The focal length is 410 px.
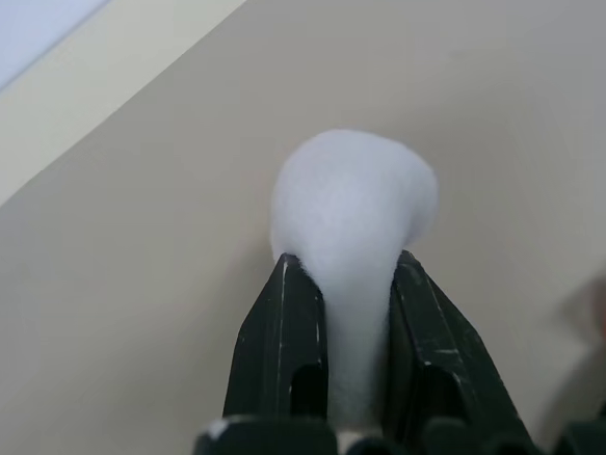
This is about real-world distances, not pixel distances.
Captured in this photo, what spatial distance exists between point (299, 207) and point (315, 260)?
1.2cm

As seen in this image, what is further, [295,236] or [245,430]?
[295,236]

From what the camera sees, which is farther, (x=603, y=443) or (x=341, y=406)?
(x=341, y=406)

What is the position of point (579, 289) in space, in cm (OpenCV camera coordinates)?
(7.7, 1.7, 11.2)

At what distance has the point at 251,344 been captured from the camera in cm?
6.5

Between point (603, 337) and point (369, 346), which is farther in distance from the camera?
point (603, 337)

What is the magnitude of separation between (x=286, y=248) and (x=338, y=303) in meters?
0.02

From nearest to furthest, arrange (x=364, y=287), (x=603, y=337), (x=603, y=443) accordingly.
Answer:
(x=603, y=443)
(x=364, y=287)
(x=603, y=337)

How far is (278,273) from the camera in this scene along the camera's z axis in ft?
0.25

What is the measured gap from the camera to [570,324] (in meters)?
0.11

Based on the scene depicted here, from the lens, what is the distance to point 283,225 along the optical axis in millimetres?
85

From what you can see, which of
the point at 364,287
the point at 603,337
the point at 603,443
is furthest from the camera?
the point at 603,337

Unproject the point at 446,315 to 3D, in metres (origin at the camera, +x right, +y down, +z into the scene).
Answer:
(0.024, 0.015, 0.069)

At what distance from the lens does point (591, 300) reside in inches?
4.37

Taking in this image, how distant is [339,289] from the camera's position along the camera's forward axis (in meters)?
0.07

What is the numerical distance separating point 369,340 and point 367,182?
0.03 meters

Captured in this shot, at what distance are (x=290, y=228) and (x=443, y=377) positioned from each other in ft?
0.13

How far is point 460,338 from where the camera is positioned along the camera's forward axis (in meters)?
0.07

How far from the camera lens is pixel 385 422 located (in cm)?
7.3

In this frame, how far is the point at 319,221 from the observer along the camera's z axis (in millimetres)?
75

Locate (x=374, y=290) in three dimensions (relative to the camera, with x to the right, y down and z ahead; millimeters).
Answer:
(13, 11, 72)
